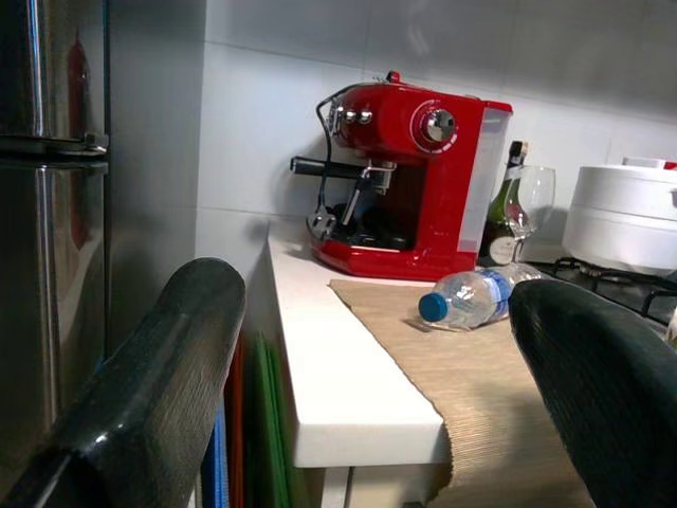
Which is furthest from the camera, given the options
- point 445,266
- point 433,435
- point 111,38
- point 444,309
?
point 445,266

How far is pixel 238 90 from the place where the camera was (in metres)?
0.74

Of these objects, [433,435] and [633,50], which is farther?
[633,50]

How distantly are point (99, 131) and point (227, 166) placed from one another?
1.778 feet

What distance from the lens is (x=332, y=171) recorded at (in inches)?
26.50

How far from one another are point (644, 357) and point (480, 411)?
26.1 centimetres

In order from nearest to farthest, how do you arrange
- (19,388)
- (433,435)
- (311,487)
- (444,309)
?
(19,388)
(433,435)
(311,487)
(444,309)

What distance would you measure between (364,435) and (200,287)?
226 mm

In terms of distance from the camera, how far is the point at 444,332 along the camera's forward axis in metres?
0.44

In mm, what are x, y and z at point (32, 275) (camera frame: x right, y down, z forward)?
(-141, 10, 192)

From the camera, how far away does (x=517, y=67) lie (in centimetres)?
85.4

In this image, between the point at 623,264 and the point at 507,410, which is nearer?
the point at 507,410

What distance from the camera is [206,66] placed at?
2.358ft

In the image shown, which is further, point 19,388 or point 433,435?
point 433,435

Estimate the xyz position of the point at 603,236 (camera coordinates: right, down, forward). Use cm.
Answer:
(43.9, -2.9, 72.4)

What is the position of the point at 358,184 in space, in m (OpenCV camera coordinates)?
(0.020, -0.099, 0.617)

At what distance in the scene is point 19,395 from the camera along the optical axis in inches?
7.93

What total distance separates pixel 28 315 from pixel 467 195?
1.837 ft

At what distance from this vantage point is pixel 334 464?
27.5cm

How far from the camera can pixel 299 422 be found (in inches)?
10.45

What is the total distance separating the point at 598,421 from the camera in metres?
0.07

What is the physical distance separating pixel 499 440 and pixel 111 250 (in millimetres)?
284

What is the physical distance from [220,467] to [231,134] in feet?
1.90
